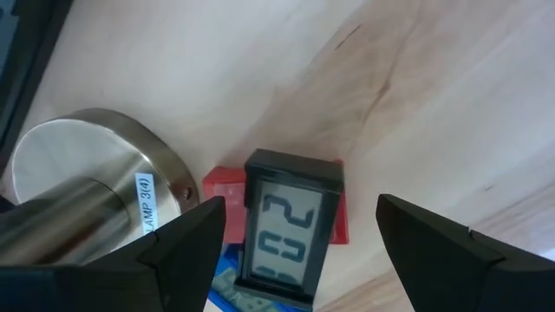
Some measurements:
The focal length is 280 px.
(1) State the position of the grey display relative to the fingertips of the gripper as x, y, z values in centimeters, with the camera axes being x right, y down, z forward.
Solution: (-0.8, 0.7, -0.3)
